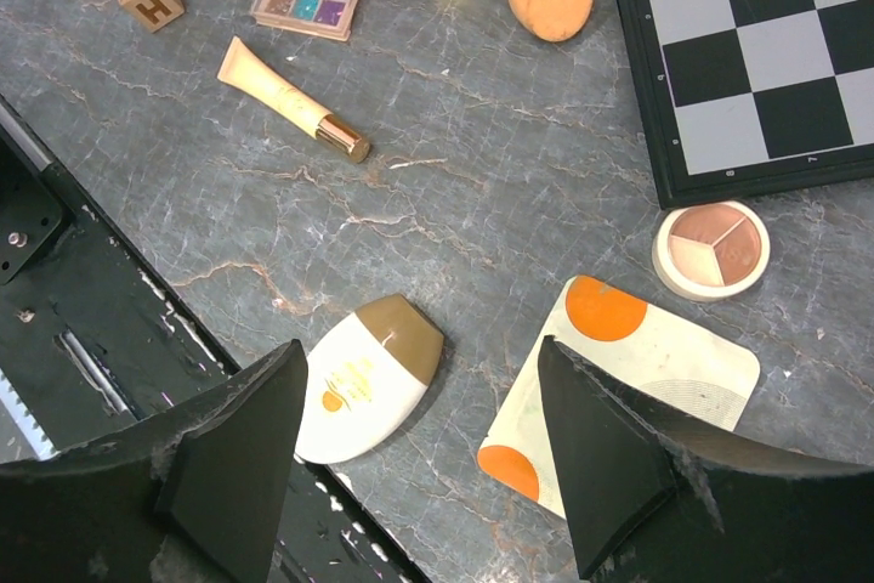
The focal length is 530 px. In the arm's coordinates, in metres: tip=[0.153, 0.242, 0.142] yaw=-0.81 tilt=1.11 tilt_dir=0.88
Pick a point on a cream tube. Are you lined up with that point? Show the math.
Cream tube: pixel (245, 73)
Spot straight below the gripper: (481, 376)
Offset right in the picture: about -0.143 m
Offset up in the picture: about 0.192 m
Picture right, in the arm's axes = (cos(yaw), sin(yaw)) = (cos(-0.81), sin(-0.81)) = (0.689, -0.724)
Picture up, in the arm's axes = (-sin(yaw), cos(yaw)) = (0.724, 0.689)
Move = offset right * picture right + offset up * picture up = -0.143 * (0.689, -0.724) + 0.192 * (0.724, 0.689) = (0.040, 0.236) m
New position = tip + move = (0.153, 0.242) + (0.040, 0.236) = (0.193, 0.478) m
Distance to move = sqrt(0.040^2 + 0.236^2) = 0.239 m
Lined up (within 0.02 m)? 0.239 >= 0.02, so no
